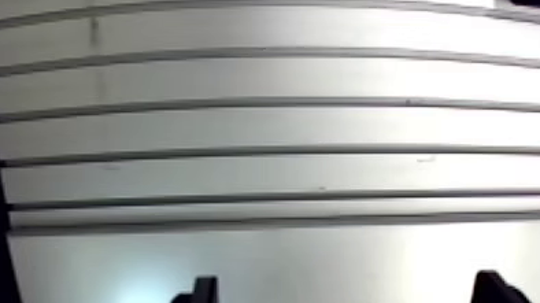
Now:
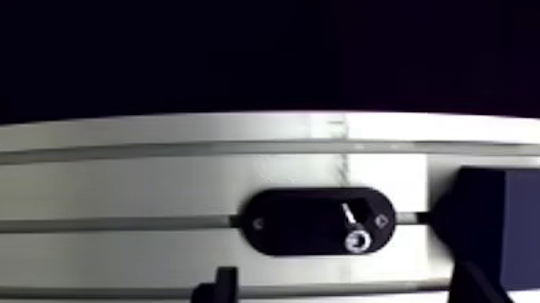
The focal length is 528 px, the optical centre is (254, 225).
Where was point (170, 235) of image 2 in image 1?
out of view
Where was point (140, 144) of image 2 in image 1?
out of view
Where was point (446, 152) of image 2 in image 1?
out of view
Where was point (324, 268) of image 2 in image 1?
out of view
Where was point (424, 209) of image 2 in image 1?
out of view
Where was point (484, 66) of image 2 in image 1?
out of view
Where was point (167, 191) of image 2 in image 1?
out of view
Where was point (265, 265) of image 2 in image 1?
out of view
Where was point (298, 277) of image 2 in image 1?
out of view
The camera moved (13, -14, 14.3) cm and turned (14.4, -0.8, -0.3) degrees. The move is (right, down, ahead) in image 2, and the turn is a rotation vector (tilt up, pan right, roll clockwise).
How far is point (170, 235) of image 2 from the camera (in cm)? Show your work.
In image 1: out of view, so can't triangulate
Estimated depth ≈ 35.8 cm
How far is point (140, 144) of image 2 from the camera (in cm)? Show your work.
In image 1: out of view, so can't triangulate
Estimated depth ≈ 34.9 cm
